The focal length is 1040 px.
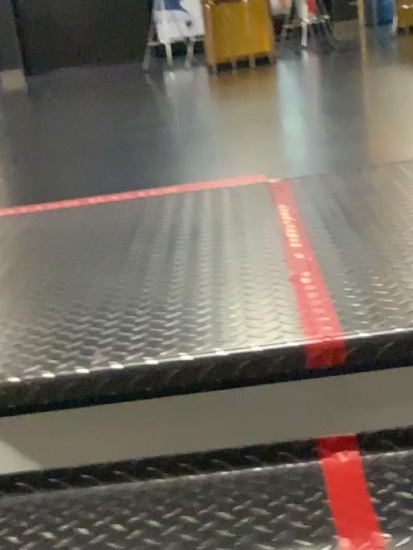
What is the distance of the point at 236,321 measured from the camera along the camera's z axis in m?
1.43

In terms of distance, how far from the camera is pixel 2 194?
267 cm

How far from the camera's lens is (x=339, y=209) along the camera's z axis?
2.00m

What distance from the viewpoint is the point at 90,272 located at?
1.79 m

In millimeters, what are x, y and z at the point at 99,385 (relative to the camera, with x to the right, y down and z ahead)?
(-136, 140, 1316)

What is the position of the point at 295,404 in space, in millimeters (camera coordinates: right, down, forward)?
(197, 286, 2286)

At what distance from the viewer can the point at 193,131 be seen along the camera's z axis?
3.33 metres

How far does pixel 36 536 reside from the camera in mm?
1238

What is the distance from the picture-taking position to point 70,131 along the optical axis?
12.3 ft

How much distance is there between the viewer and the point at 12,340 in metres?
1.46

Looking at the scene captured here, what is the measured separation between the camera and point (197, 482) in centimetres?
132

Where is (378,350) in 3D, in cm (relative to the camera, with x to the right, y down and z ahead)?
(21, 9, 129)
